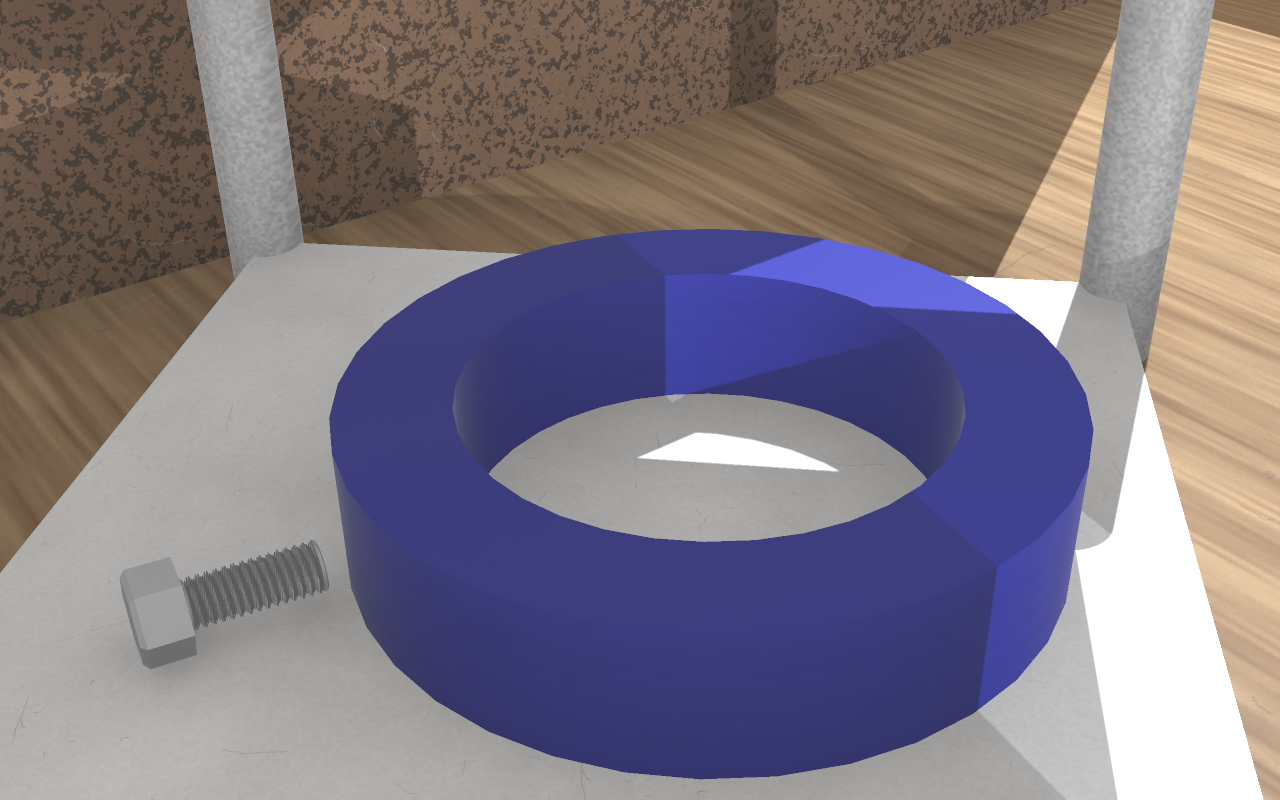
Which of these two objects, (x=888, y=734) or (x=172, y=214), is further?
(x=172, y=214)

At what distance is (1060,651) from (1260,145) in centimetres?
24.3

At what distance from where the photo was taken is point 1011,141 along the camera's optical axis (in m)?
0.410

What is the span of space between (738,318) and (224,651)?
103mm

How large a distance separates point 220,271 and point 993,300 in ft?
0.604

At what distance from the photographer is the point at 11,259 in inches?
12.80

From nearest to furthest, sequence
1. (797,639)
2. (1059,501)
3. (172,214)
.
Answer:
(797,639) → (1059,501) → (172,214)

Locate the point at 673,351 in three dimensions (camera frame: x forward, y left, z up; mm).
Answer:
(268, -6, 9)

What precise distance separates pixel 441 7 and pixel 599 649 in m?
0.222

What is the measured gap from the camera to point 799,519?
240 millimetres

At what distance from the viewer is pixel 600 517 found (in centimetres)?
24.1

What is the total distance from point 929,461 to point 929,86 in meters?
0.228

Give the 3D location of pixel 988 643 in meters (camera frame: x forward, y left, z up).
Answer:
(0.197, -0.045, -0.032)

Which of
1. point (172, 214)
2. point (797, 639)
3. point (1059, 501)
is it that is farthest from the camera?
point (172, 214)

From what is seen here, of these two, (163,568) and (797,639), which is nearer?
(797,639)

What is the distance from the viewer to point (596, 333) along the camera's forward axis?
0.261 meters

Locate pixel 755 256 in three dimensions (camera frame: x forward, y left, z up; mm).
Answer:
(265, -20, 25)

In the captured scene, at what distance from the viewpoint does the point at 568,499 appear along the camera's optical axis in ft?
0.805

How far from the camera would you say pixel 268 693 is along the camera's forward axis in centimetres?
20.7

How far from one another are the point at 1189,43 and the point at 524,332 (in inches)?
5.15

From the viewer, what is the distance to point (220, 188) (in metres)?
0.318

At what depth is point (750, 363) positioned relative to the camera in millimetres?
268

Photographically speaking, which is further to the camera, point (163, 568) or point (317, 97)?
point (317, 97)
